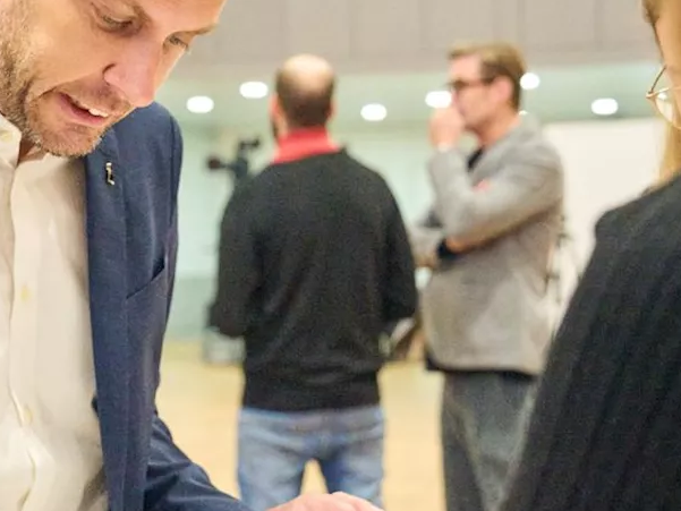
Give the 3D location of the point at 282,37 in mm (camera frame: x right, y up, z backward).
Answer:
(-486, 1831, -12258)

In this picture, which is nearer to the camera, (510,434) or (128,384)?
(128,384)

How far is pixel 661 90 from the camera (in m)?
1.71

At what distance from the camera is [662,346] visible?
0.87 meters

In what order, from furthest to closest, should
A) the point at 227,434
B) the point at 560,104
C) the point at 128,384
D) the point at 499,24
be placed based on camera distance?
1. the point at 560,104
2. the point at 499,24
3. the point at 227,434
4. the point at 128,384

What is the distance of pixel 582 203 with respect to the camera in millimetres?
8383

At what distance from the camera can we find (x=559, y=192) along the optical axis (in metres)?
4.89

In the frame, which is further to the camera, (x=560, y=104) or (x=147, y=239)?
(x=560, y=104)

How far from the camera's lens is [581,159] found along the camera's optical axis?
329 inches

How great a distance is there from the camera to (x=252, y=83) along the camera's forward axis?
13020 mm

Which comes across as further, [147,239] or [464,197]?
[464,197]

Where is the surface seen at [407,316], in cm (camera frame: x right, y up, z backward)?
(23, -21, -507)

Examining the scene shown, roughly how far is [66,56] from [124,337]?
0.38 meters

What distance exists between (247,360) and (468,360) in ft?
2.39

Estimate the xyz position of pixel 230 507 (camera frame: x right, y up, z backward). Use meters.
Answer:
(-0.15, -0.35, -2.02)

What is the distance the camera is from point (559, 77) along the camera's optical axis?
1286 centimetres

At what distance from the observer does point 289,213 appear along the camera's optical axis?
4755 mm

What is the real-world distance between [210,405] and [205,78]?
10.3 feet

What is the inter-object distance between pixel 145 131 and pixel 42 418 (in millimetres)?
468

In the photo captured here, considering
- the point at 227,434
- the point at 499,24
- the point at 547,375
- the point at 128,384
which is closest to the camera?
the point at 547,375

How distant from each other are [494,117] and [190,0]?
3.28 m

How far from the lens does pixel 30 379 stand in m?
1.87

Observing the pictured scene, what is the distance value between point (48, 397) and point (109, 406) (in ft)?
0.27
